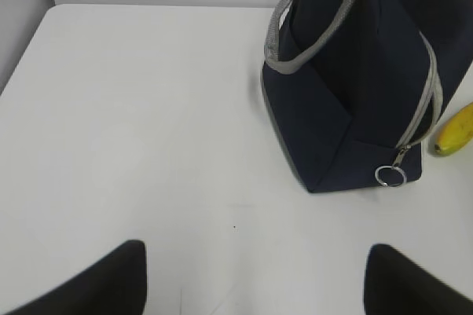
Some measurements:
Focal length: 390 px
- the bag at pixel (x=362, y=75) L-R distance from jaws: Right 9.3 centimeters.
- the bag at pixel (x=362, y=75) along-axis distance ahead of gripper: 24.9 centimeters.
